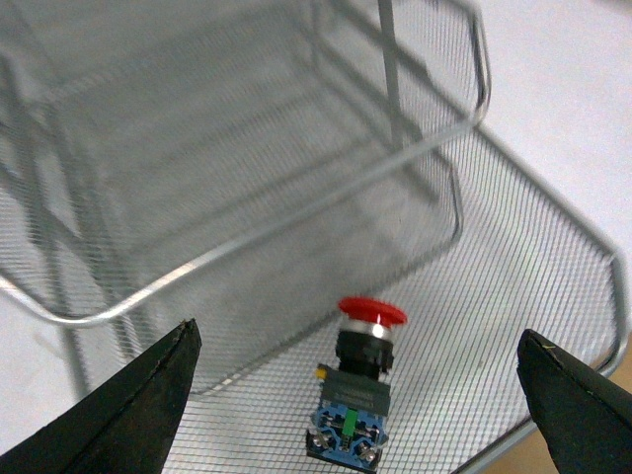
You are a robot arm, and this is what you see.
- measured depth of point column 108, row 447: 6.6 cm
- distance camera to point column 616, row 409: 7.3 cm
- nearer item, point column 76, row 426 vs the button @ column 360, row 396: point column 76, row 426
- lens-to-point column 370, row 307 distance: 22.7 cm
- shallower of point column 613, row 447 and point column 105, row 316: point column 613, row 447
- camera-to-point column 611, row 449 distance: 7.3 cm
